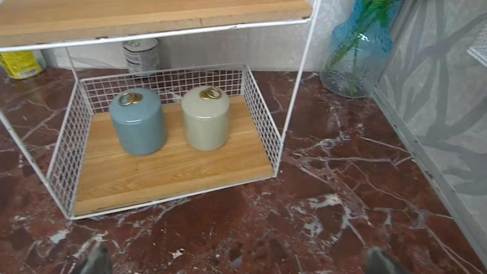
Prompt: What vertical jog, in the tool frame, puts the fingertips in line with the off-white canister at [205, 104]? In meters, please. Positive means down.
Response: 0.075

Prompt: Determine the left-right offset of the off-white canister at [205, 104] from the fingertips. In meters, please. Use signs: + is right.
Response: -0.050

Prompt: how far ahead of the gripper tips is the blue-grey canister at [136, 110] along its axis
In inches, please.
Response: 10.6

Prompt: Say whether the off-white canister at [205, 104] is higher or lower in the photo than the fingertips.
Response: higher

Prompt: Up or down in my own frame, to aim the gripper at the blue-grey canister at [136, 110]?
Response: down

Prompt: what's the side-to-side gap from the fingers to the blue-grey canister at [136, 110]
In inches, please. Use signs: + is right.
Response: -5.8

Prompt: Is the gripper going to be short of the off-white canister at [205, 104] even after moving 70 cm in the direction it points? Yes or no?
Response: no

